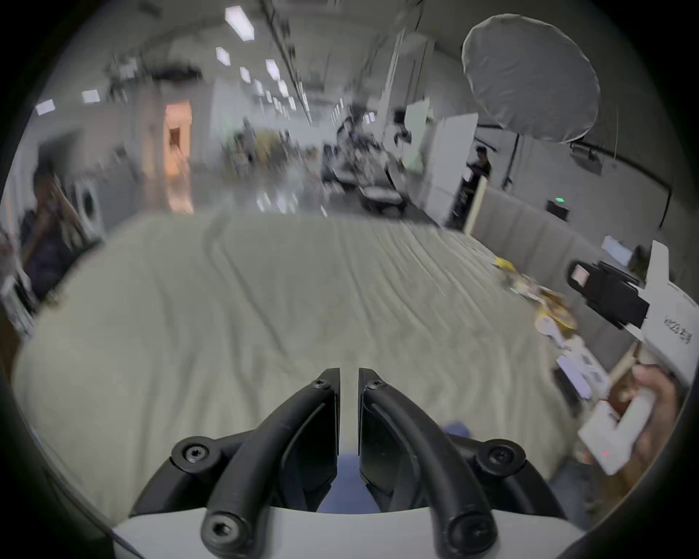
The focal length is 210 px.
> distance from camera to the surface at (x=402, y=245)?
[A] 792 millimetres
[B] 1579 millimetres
[A] 792 millimetres
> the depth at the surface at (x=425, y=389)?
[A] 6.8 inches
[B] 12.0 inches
[B] 12.0 inches
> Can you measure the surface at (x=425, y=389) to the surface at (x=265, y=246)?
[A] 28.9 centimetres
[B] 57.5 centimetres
[B] 57.5 centimetres
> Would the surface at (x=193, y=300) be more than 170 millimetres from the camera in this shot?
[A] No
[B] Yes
[B] Yes
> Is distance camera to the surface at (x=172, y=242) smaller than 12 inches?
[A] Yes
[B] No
[B] No
